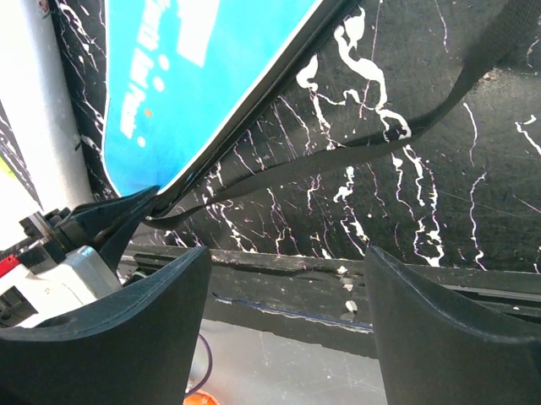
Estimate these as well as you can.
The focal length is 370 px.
**Question:** If I slice the image with a vertical cut through the gripper, which piece, right or left, would not contain the long white tube?
**Answer:** Right

**Question:** If something struck the long white tube on its right as seen in the photo, would the long white tube move toward the edge or the middle of the frame?
**Answer:** The edge

